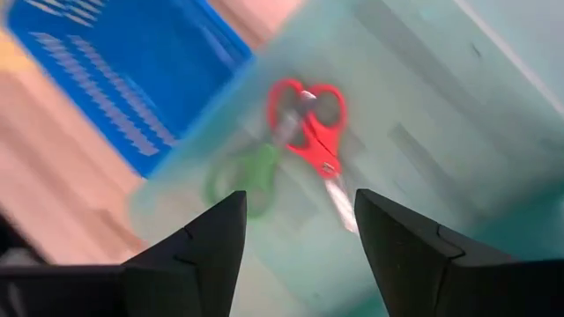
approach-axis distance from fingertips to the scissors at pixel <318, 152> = 0.108 m
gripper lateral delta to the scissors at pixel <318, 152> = right 0.018 m
